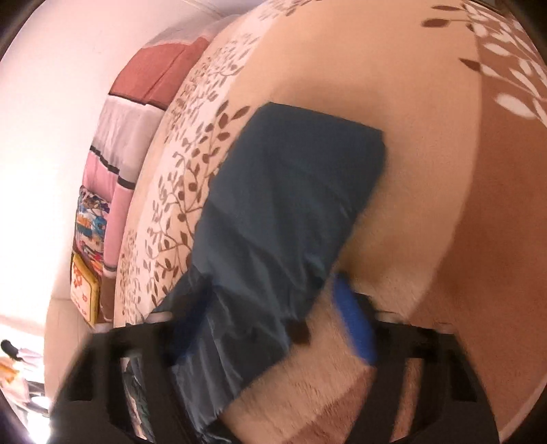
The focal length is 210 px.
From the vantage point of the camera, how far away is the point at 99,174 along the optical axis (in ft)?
2.72

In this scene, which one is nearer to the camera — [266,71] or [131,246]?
[266,71]

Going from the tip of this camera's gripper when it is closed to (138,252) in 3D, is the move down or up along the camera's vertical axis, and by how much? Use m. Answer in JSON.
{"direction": "down", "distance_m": 0.037}

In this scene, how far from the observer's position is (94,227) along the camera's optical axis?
765 mm

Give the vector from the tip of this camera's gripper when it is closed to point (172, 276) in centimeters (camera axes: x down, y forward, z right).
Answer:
(3.8, 14.4, -14.5)

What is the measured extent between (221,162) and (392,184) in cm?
18.3

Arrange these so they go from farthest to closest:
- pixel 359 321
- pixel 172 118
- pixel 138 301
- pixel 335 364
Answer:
pixel 172 118 > pixel 138 301 > pixel 335 364 > pixel 359 321

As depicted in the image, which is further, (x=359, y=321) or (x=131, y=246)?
(x=131, y=246)

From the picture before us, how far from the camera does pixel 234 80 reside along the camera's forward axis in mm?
262

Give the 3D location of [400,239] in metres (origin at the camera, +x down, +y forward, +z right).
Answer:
(0.007, 0.089, 0.062)

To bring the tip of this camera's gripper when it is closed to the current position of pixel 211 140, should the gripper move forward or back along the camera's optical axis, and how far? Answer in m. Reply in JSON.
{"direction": "forward", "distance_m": 0.129}

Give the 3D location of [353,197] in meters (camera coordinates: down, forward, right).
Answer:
(-0.014, 0.104, 0.042)

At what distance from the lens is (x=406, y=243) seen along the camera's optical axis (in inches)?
3.38

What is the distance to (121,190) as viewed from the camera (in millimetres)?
711

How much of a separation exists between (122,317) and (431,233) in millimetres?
943

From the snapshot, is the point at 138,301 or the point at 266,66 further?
the point at 138,301

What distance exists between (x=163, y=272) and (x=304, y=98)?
30.8 centimetres

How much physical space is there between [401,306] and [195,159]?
299 millimetres

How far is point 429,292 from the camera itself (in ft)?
0.24

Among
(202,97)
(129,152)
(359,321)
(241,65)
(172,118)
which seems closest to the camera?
(359,321)

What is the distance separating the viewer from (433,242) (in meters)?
0.08

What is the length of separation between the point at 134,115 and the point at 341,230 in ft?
3.48

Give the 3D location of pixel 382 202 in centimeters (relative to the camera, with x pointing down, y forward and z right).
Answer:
(-1.1, 9.9, 5.7)

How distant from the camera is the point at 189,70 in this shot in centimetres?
64.6

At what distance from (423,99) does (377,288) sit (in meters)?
0.11

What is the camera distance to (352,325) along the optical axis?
0.07 m

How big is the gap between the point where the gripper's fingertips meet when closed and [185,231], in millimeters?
177
